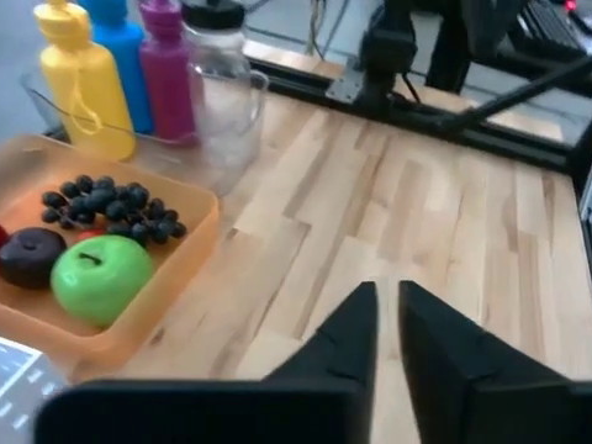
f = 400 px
| distance from camera to the green apple at 101,275 | 334 mm |
| true width of the green apple at 101,275 | 72 mm |
